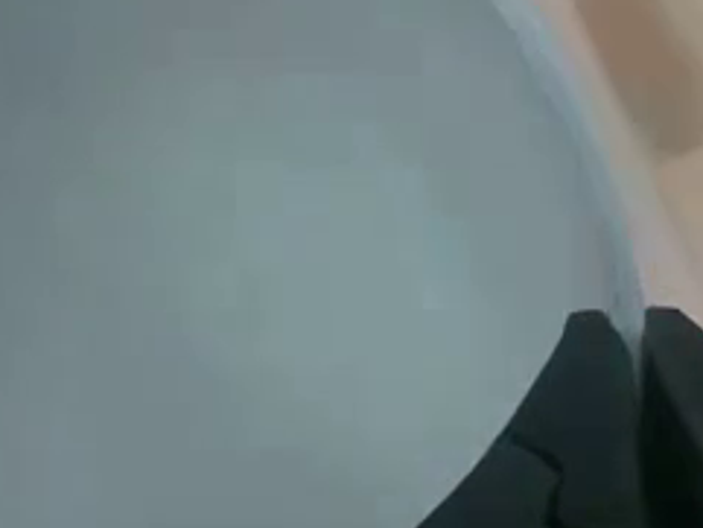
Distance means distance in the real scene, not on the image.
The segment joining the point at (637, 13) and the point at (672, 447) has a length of 25.4 cm.
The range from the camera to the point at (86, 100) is 14.6 cm.
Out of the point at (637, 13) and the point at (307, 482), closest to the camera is the point at (307, 482).
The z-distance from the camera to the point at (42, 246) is 15.5 cm.
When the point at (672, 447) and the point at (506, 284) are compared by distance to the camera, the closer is the point at (672, 447).
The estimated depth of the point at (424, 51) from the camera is 12.4 cm.
